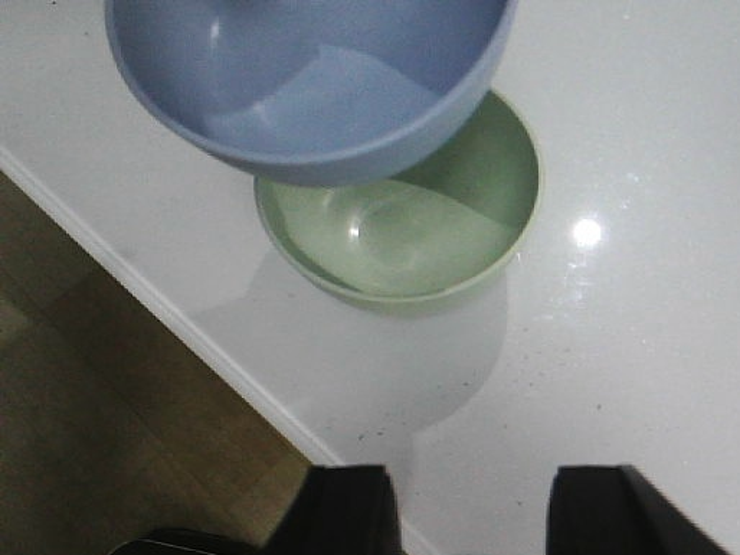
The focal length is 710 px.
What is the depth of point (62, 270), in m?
1.24
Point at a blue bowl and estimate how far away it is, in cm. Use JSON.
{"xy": [305, 92], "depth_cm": 28.4}
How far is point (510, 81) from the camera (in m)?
0.43
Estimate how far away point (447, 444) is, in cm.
33.9
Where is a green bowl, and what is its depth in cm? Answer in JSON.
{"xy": [413, 237], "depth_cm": 37.6}
